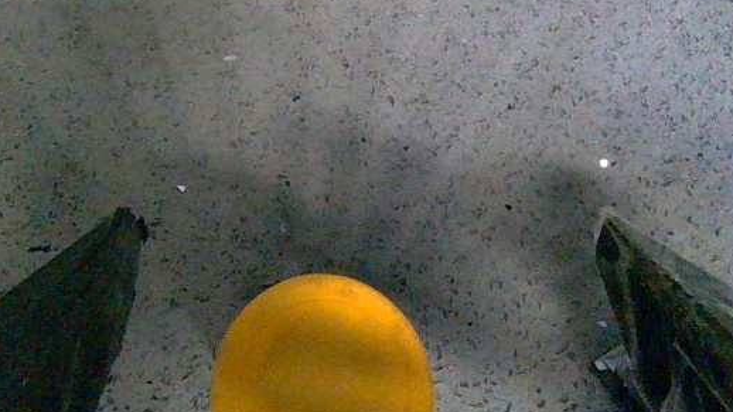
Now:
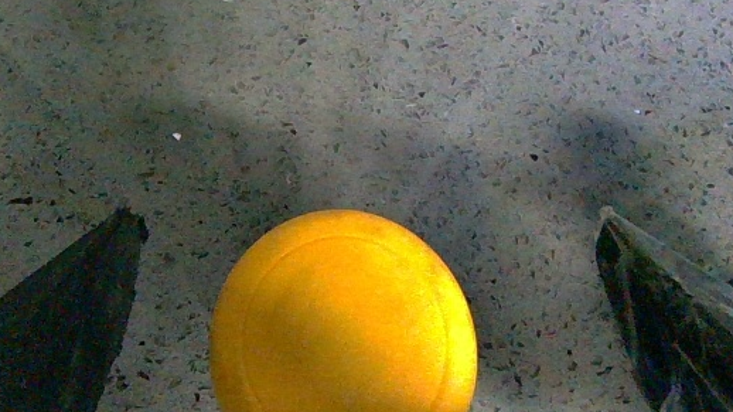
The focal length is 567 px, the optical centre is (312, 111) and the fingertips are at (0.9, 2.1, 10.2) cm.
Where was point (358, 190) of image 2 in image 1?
[346, 238]
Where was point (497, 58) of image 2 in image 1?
[475, 113]
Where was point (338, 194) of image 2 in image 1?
[328, 242]
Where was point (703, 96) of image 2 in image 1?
[665, 148]
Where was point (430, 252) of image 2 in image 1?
[394, 310]
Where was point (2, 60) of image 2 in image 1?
[22, 116]
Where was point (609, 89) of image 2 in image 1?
[578, 142]
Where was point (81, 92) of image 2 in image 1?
[94, 147]
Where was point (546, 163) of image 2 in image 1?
[519, 212]
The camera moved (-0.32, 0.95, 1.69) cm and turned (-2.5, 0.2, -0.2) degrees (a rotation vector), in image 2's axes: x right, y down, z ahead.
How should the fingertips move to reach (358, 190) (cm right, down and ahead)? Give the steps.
In image 1: (346, 238)
Lens distortion: small
Without the rotation = (346, 238) rotated by (2.5, -0.2, 0.2) degrees = (343, 212)
Shift in y = 212 − 190 = 22 px
Pixels from centre = 212 − 111 = 101 px
Depth = (focal length × move down − pixels from centre × move ahead) ÷ shift = (567 × 0.95 − 101 × 1.69) ÷ 22 = (538.65 − 170.69) ÷ 22 = 367.96 ÷ 22 = 16.7 cm
Right of the camera = (x − centre x) × depth ÷ focal length = (358 − 312) × 16.7 ÷ 567 = 1.4 cm
Down from the camera = (y − centre y) × depth ÷ focal length = (190 − 111) × 16.7 ÷ 567 = 2.3 cm
From the fingertips = (right, down, depth) − fingertips = (1.4, 2.3, 16.7) − (0.9, 2.1, 10.2) = (0.5, 0.2, 6.5) cm
Would the fingertips close on that exact spot? no
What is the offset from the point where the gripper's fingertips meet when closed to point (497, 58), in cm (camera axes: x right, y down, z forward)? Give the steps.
In image 1: (475, 113)
Lens distortion: small
Without the rotation = (475, 113) rotated by (2.5, -0.2, 0.2) degrees = (473, 89)
Shift in y = 89 − 58 = 31 px
Pixels from centre = 89 − 111 = -22 px
Depth = (focal length × move down − pixels from centre × move ahead) ÷ shift = (567 × 0.95 − (-22) × 1.69) ÷ 31 = (538.65 − (-37.18)) ÷ 31 = 575.83 ÷ 31 = 18.6 cm
Right of the camera = (x − centre x) × depth ÷ focal length = (497 − 312) × 18.6 ÷ 567 = 6.1 cm
Down from the camera = (y − centre y) × depth ÷ focal length = (58 − 111) × 18.6 ÷ 567 = -1.7 cm
From the fingertips = (right, down, depth) − fingertips = (6.1, -1.7, 18.6) − (0.9, 2.1, 10.2) = (5.2, -3.8, 8.4) cm
Would the fingertips close on that exact spot? no
